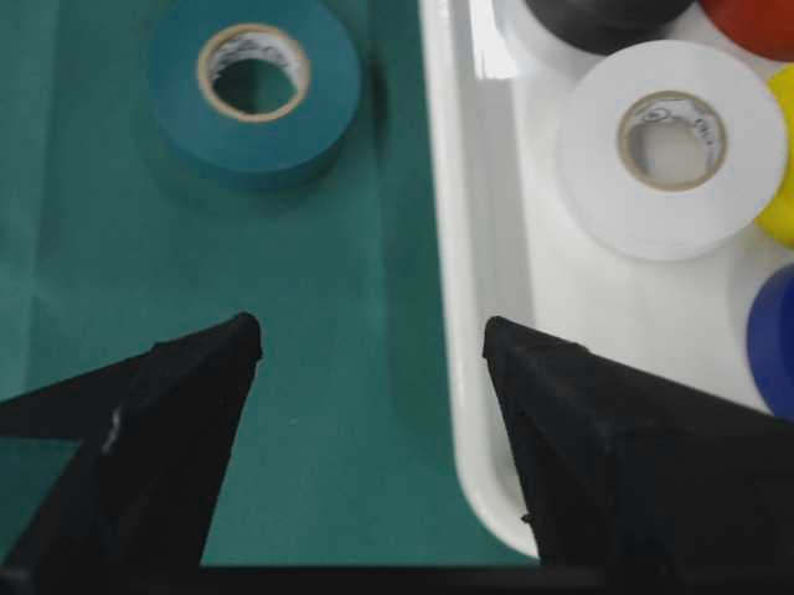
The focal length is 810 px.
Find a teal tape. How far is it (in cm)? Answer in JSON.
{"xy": [282, 151], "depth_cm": 26.8}
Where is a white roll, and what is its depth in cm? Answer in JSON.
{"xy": [654, 87], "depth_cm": 27.6}
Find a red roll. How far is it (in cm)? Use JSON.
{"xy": [759, 25], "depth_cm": 30.8}
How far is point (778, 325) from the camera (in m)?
0.28
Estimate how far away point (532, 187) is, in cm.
29.7
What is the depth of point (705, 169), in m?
0.28
